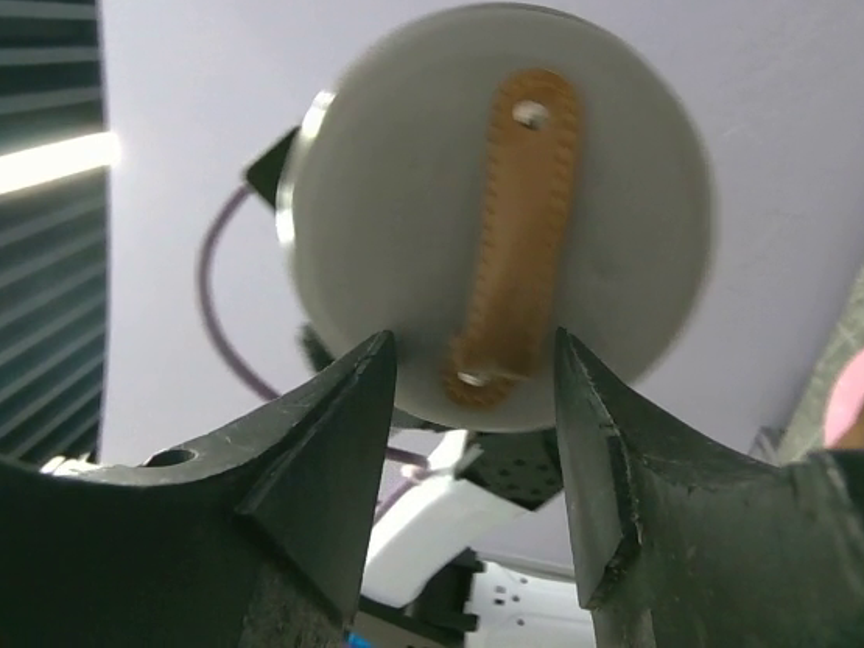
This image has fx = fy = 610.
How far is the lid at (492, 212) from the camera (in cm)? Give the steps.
Actual span: about 10.4 cm
Endpoints: (358, 59), (638, 378)
Span in pixels = sqrt((638 - 358)^2 + (378 - 59)^2) = 424 px
Distance = focal length * actual span / span in pixels = 610 * 10.4 / 424 = 15.0 cm
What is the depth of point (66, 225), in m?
2.498
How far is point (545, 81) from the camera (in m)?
0.132
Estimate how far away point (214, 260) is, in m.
0.746
